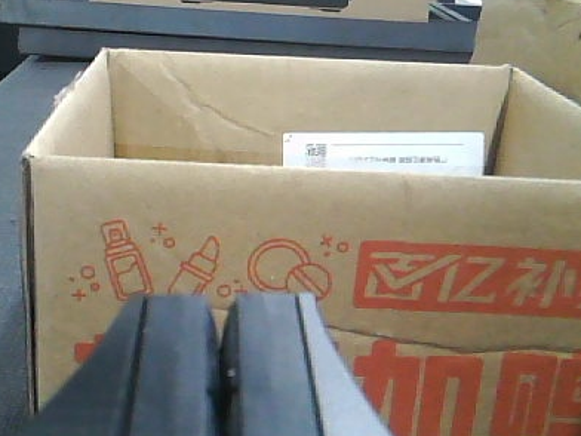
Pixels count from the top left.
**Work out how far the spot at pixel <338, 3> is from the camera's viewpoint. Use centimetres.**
~102cm.

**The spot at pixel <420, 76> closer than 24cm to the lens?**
No.

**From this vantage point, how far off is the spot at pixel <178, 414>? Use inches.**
~3in.

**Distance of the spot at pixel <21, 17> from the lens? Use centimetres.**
~90cm.

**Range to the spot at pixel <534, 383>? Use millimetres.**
~265mm.

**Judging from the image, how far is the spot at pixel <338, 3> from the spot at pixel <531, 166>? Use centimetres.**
~71cm.

